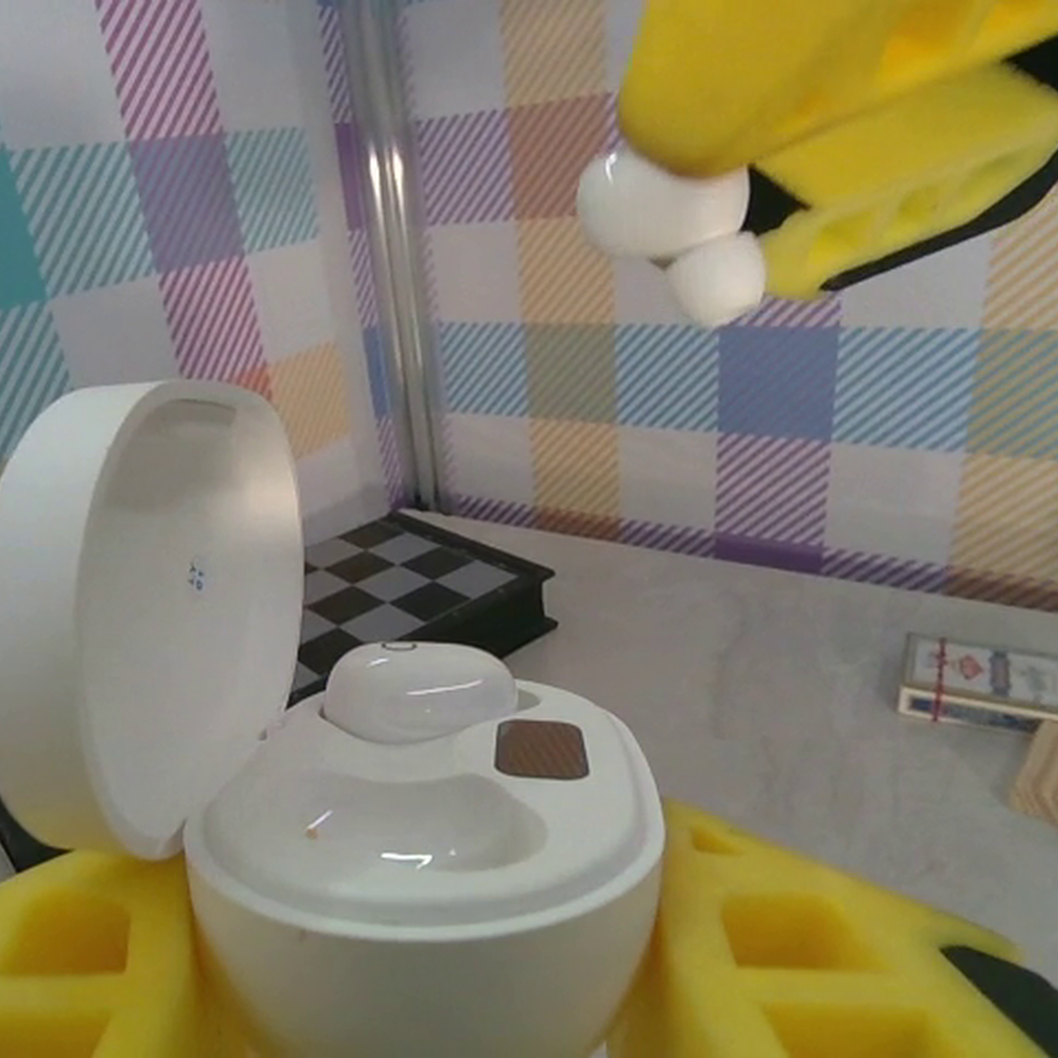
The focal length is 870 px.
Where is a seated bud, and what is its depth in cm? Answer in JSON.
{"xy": [422, 691], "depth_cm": 8.4}
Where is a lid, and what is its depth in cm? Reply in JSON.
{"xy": [126, 620], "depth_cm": 7.3}
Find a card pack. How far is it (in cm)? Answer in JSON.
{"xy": [995, 682], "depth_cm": 45.9}
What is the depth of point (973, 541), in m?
0.628
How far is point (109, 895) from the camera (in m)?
0.066
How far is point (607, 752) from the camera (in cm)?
7.7
